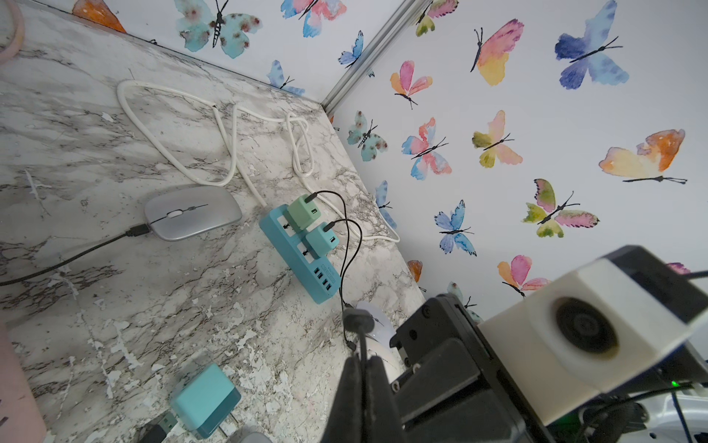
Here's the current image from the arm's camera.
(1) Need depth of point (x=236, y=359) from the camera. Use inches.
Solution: 11.2 inches
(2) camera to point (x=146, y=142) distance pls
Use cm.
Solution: 31.9 centimetres
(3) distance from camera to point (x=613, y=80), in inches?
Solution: 19.2 inches
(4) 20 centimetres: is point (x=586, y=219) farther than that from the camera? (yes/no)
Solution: yes
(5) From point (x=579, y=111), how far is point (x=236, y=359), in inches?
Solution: 29.4 inches
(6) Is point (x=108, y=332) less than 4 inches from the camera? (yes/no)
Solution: no
